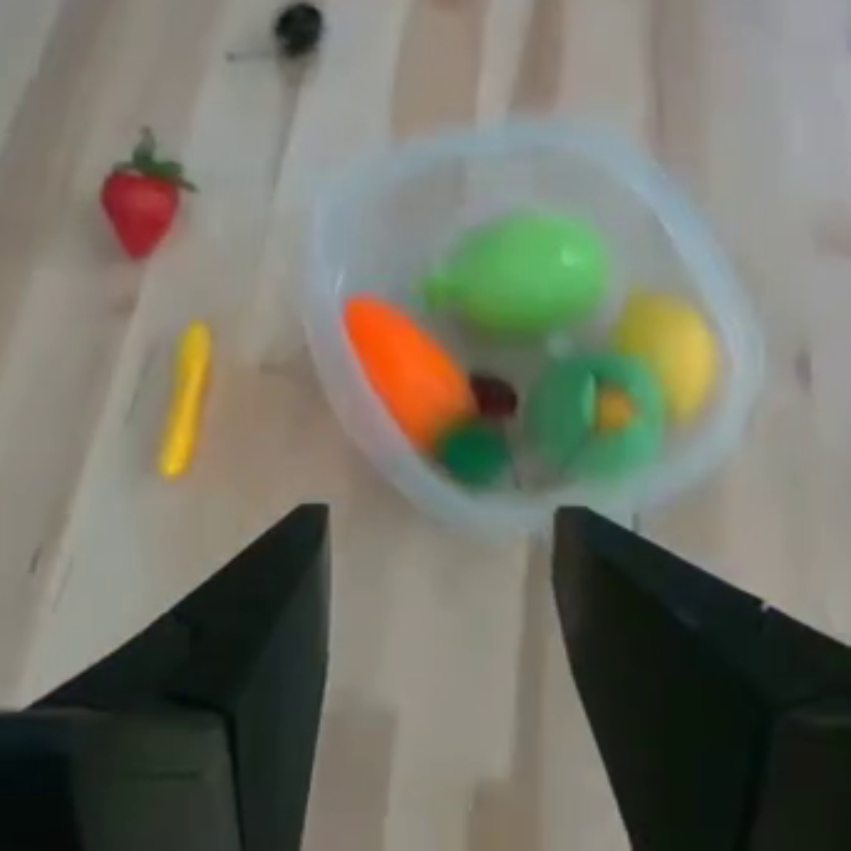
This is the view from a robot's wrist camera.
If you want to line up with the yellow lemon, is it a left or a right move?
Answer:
right
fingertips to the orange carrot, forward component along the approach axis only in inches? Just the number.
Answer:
7.5
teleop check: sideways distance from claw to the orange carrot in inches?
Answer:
left: 0.1
